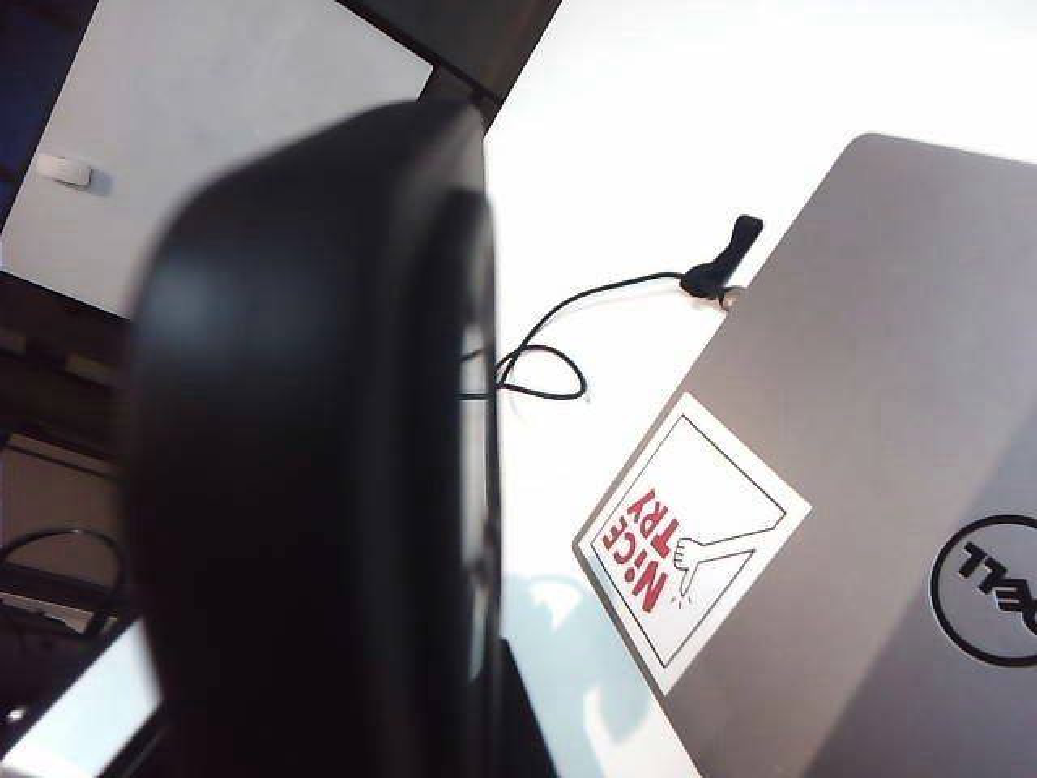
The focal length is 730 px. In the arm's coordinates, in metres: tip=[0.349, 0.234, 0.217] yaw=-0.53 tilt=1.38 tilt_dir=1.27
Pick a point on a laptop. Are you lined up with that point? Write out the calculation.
Laptop: at (807, 551)
Going straight down, the gripper lands: below the picture
Gap right in the picture ≈ -0.032 m
Gap up in the picture ≈ 0.091 m
Picture right, in the arm's axes = (cos(yaw), sin(yaw)) = (cos(-0.53), sin(-0.53)) = (0.863, -0.506)
Picture up, in the arm's axes = (-sin(yaw), cos(yaw)) = (0.506, 0.863)
Move = gap right × picture right + gap up × picture up = -0.032 × (0.863, -0.506) + 0.091 × (0.506, 0.863) = (0.018, 0.095) m
New position = tip + move = (0.349, 0.234) + (0.018, 0.095) = (0.367, 0.329) m
Distance to move = √(0.018² + 0.095²) = 0.097 m
Lined up (within 0.02 m)? 0.097 ≥ 0.02, so no
